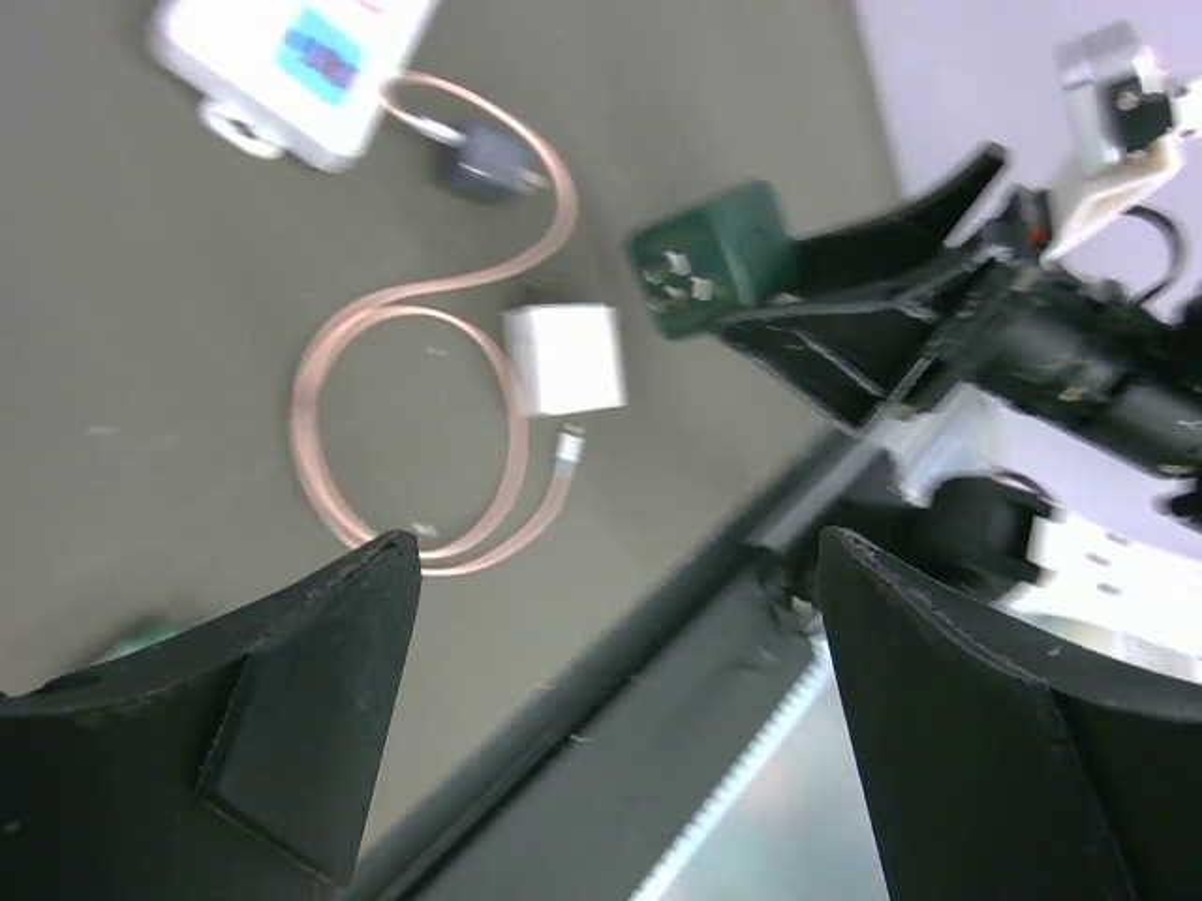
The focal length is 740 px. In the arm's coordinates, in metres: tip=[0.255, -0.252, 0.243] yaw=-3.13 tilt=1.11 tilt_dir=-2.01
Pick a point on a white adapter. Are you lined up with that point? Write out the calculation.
White adapter: at (566, 348)
Spot straight below the gripper: (285, 523)
Gap right in the image ≈ 0.131 m
Gap up in the image ≈ 0.089 m
Image right, in the arm's axes = (cos(yaw), sin(yaw)) = (cos(-3.13), sin(-3.13)) = (-1.000, -0.012)
Image up, in the arm's axes = (-sin(yaw), cos(yaw)) = (0.012, -1.000)
Move = gap right × image right + gap up × image up = 0.131 × (-1.000, -0.012) + 0.089 × (0.012, -1.000) = (-0.130, -0.091) m
New position = tip + move = (0.255, -0.252) + (-0.130, -0.091) = (0.125, -0.343) m
Length of the move = √((-0.130)² + (-0.091)²) = 0.159 m
Lined up (within 0.02 m)? 0.159 ≥ 0.02, so no
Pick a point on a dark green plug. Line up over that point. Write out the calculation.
Dark green plug: at (716, 261)
Spot straight below the gripper: (285, 523)
Gap right in the image ≈ 0.141 m
Gap up in the image ≈ 0.113 m
Image right, in the arm's axes = (cos(yaw), sin(yaw)) = (cos(-3.13), sin(-3.13)) = (-1.000, -0.012)
Image up, in the arm's axes = (-sin(yaw), cos(yaw)) = (0.012, -1.000)
Move = gap right × image right + gap up × image up = 0.141 × (-1.000, -0.012) + 0.113 × (0.012, -1.000) = (-0.140, -0.115) m
New position = tip + move = (0.255, -0.252) + (-0.140, -0.115) = (0.115, -0.367) m
Length of the move = √((-0.140)² + (-0.115)²) = 0.181 m
Lined up to begin with (within 0.02 m)? 0.181 ≥ 0.02, so no
